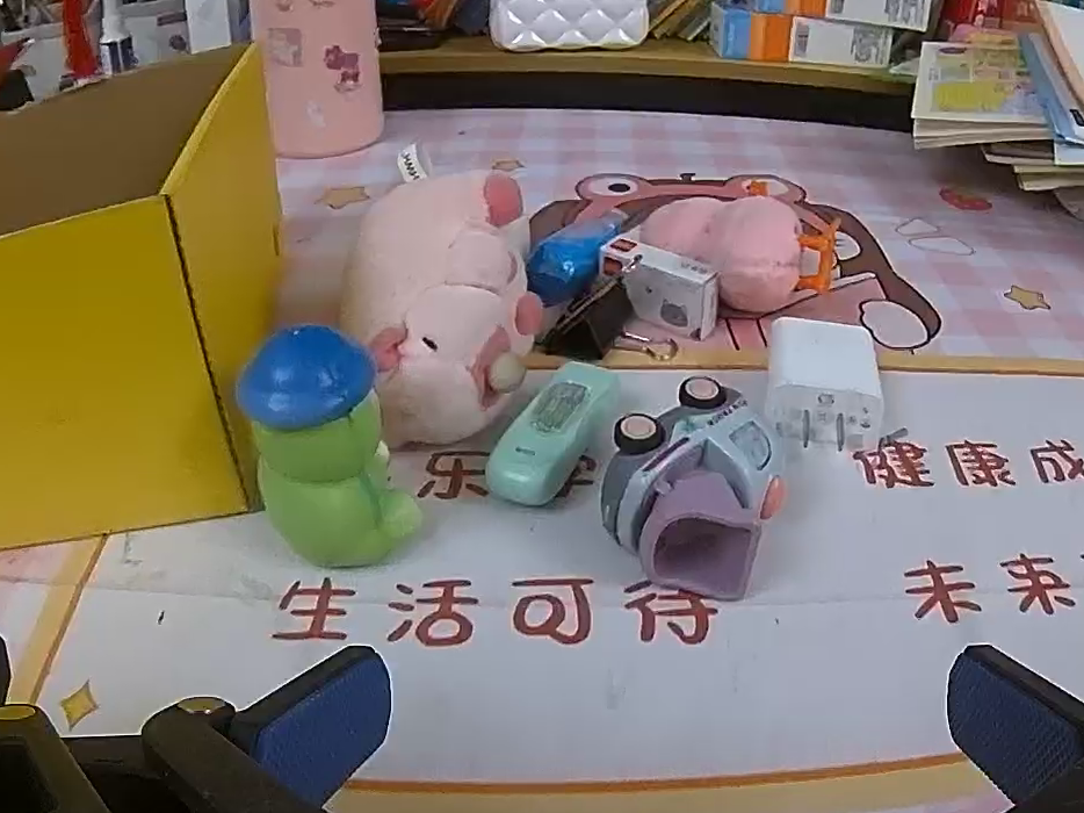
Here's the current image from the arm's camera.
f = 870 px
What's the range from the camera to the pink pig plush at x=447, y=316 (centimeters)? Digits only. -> 28.6
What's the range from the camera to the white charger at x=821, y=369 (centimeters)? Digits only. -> 31.8
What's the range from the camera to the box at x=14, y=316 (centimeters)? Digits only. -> 20.3
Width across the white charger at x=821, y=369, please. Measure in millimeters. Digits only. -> 42
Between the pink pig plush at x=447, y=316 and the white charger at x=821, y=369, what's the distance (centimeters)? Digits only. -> 13.6
